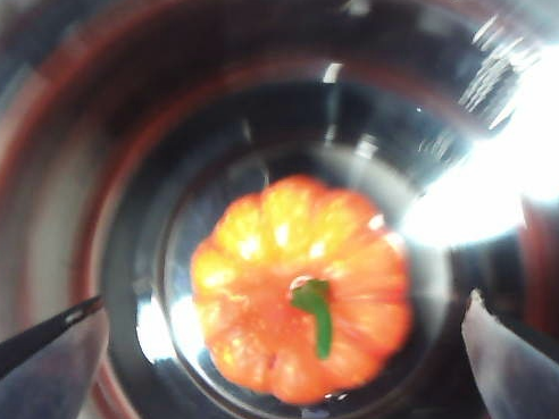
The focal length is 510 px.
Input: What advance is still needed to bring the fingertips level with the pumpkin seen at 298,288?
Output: Roughly 2.5 centimeters.
